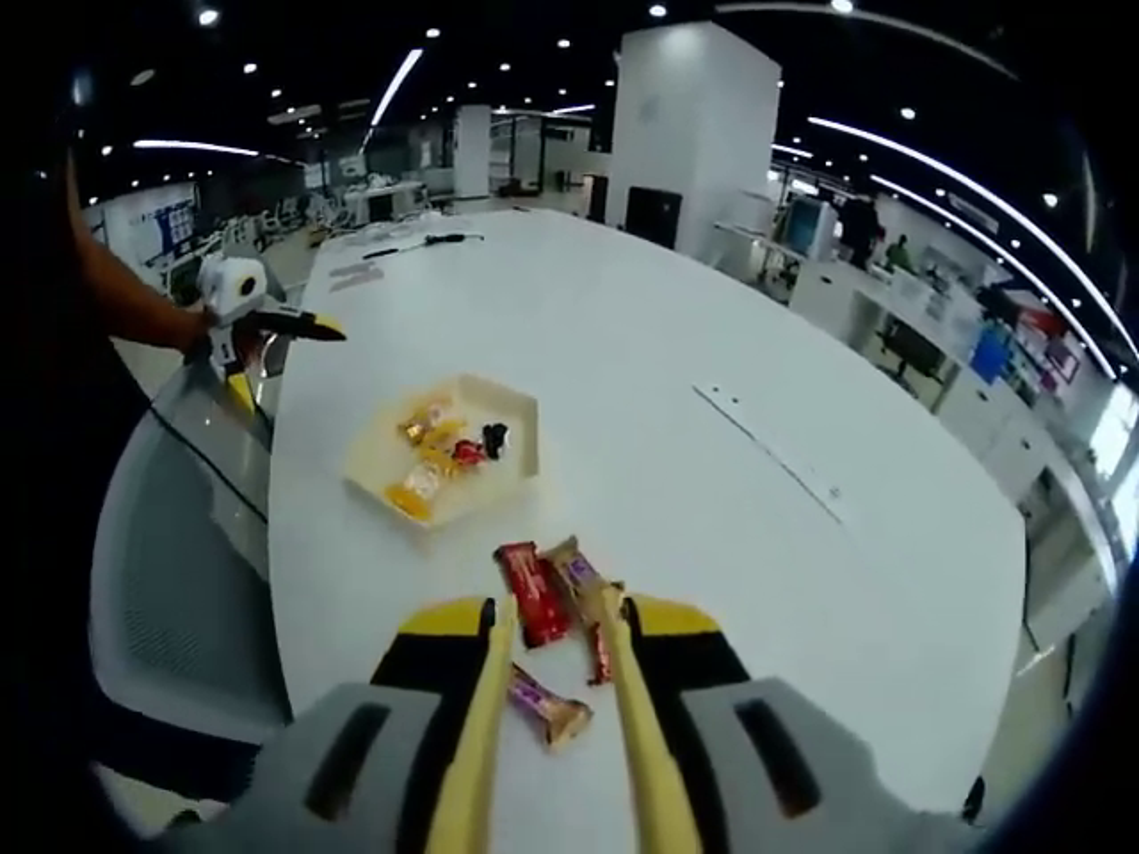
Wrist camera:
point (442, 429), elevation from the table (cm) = 2.7
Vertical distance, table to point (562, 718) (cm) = 2.1
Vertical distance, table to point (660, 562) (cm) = 0.0
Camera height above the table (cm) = 29.0
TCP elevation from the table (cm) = 16.4
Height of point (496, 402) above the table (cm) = 1.6
